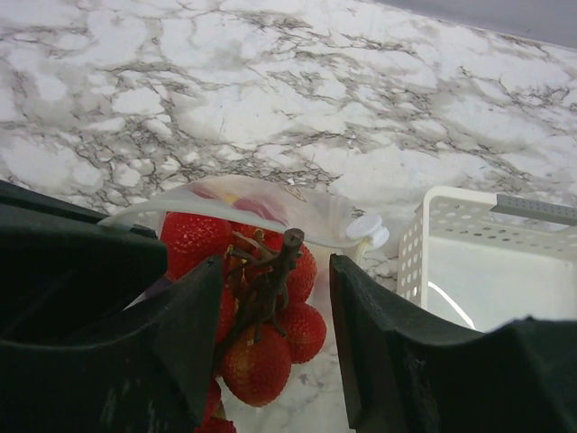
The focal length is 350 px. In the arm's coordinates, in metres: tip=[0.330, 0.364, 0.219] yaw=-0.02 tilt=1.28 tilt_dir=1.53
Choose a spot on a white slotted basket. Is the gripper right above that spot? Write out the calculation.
White slotted basket: at (481, 272)
Where the gripper would land: (274, 325)
Offset right in the image ~ 0.213 m
Offset up in the image ~ 0.051 m
Image right, in the arm's axes = (cos(yaw), sin(yaw)) = (cos(-0.02), sin(-0.02)) = (1.000, -0.020)
Image up, in the arm's axes = (-sin(yaw), cos(yaw)) = (0.020, 1.000)
Move = offset right * image right + offset up * image up = 0.213 * (1.000, -0.020) + 0.051 * (0.020, 1.000) = (0.214, 0.047) m
New position = tip + move = (0.330, 0.364) + (0.214, 0.047) = (0.544, 0.411) m
Distance to move = sqrt(0.214**2 + 0.047**2) = 0.219 m
Lined up (within 0.02 m)? 0.219 >= 0.02, so no
